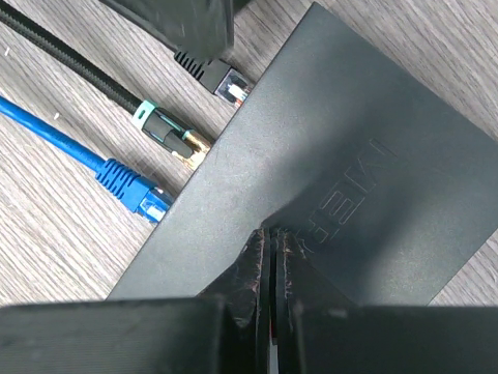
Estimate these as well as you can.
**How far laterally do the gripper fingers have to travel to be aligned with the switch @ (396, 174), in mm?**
From here, 42 millimeters to the right.

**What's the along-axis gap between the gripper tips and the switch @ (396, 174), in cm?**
1.4 centimeters along the approach axis.

